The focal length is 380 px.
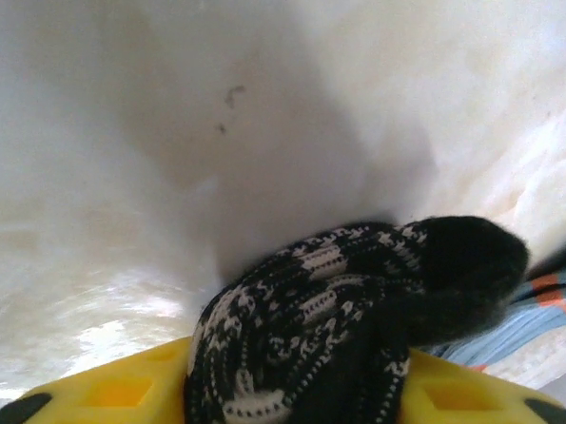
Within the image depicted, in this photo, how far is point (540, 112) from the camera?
3.66 inches

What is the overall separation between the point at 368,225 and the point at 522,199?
66 millimetres

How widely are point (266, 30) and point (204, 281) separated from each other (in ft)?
0.180

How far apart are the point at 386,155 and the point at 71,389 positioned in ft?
0.250

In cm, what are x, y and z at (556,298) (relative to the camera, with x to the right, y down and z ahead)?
(11.9, 3.8, 16.1)

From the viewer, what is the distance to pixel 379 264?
8.0 cm

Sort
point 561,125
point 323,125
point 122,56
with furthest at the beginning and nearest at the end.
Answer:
point 561,125, point 323,125, point 122,56

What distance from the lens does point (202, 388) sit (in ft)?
0.222

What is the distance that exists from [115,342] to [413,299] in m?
0.069

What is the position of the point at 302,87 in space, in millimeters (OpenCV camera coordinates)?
(3, -21, 63)

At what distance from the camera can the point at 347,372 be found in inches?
2.47

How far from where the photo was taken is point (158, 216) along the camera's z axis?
0.068 m

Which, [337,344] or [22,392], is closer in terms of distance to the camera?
[337,344]

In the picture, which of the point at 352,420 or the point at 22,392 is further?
the point at 22,392

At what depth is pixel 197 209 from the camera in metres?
0.071

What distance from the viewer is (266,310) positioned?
0.242 ft

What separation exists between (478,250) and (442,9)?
45 mm

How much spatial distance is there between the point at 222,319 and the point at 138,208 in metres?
0.027

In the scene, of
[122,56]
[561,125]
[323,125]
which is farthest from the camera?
[561,125]

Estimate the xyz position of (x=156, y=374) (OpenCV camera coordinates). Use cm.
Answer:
(-2.4, 3.1, 7.1)

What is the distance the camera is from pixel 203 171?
0.216 ft

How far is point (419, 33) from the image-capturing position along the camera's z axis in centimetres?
6.4

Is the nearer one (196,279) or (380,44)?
(380,44)
